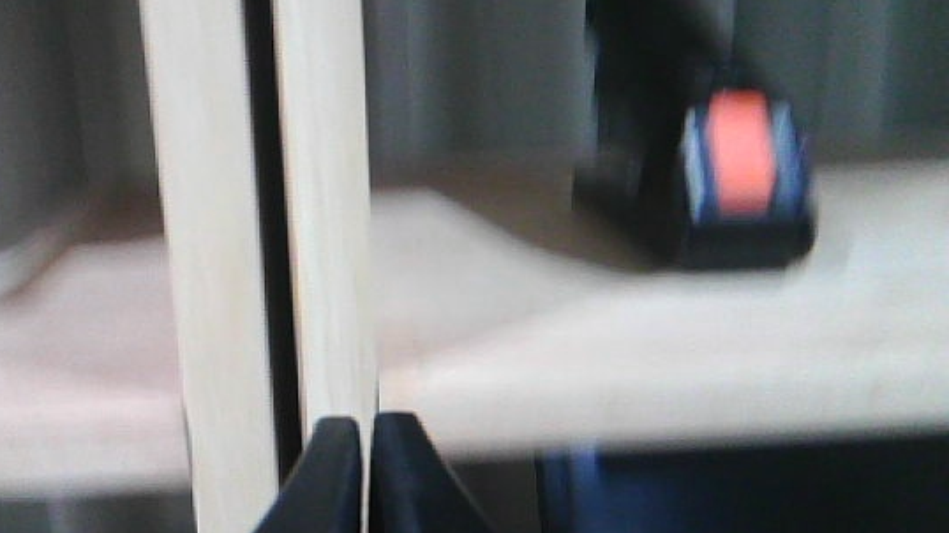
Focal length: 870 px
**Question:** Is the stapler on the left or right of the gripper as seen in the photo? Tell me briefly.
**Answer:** Hmm, right.

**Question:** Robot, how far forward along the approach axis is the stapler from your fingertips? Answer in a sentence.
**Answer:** I'd say 0.157 metres.

